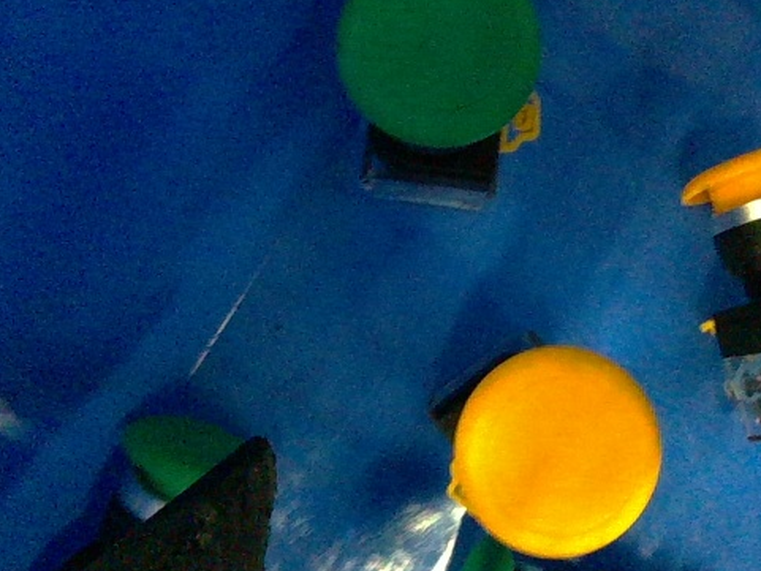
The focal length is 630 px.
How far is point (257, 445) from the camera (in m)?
0.10
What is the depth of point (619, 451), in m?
0.11
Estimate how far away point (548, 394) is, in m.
0.11
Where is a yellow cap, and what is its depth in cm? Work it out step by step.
Position in the image: (556, 445)
Endpoints: (482, 380), (632, 523)
Apparent size = √((632 − 482)² + (523 − 380)²) = 207 px
Physical size ≈ 3.6 cm
Depth = focal length × physical size / apparent size = 630 × 3.6 / 207 = 11.0 cm
